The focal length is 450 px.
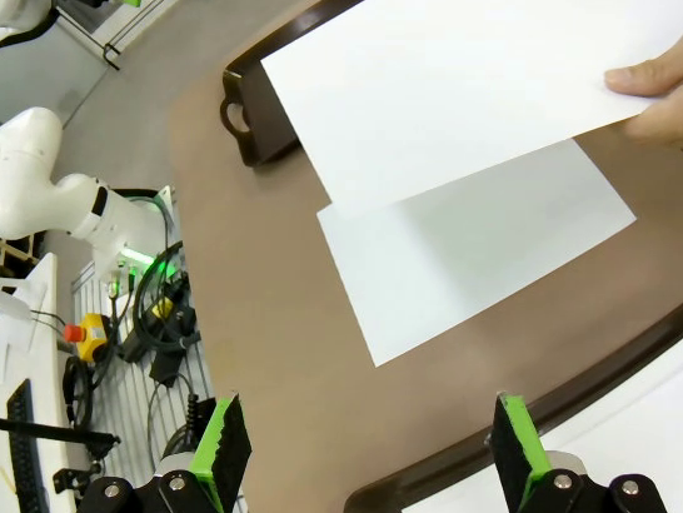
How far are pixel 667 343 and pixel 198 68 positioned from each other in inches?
121.92

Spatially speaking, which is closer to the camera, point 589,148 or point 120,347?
point 589,148

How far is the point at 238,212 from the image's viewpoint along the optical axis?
62.0 centimetres

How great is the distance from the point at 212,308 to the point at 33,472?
2.244ft

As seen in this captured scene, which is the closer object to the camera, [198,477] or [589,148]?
[198,477]

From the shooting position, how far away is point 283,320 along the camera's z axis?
512 mm

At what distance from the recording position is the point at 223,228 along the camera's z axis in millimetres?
621

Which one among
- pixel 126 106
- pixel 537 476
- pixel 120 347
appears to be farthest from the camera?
pixel 126 106

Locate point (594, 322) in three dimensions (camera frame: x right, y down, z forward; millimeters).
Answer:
(223, 57, 351)

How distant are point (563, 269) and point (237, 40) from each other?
2868mm

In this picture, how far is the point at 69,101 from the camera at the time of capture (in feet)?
12.421

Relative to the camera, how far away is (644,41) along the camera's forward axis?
0.217 meters

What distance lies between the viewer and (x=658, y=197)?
1.178 feet

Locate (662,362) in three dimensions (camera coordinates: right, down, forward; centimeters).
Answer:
(26.8, 8.7, 30.2)

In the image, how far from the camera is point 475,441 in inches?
13.72

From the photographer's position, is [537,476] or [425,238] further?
[425,238]

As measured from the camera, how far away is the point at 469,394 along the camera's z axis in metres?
0.382

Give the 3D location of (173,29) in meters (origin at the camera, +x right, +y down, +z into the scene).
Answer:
(-1.477, -1.968, 3.389)

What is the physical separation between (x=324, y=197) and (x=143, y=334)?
46.0 cm

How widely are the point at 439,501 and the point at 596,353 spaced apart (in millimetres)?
189

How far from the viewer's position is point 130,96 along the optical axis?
3196 millimetres

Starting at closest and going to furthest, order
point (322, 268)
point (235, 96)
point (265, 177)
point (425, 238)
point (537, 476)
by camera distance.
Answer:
point (537, 476), point (425, 238), point (322, 268), point (265, 177), point (235, 96)

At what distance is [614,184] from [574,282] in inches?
4.43
